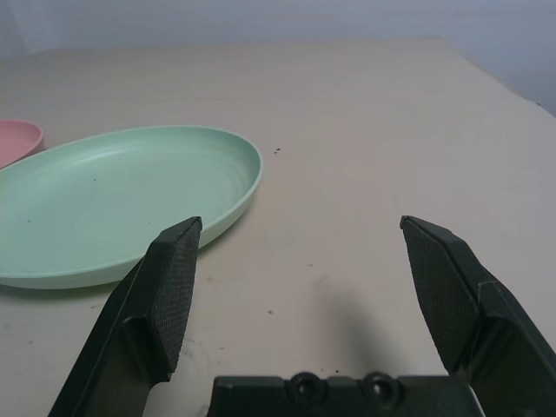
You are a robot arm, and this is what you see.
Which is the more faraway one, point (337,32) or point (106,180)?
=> Point (337,32).
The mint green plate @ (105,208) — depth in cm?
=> 22.3 cm.
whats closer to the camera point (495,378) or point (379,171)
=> Point (495,378).
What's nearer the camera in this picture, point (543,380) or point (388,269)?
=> Point (543,380).
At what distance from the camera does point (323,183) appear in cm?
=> 24.4 cm.
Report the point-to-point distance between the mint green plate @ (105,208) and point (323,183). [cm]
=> 14.8 cm.
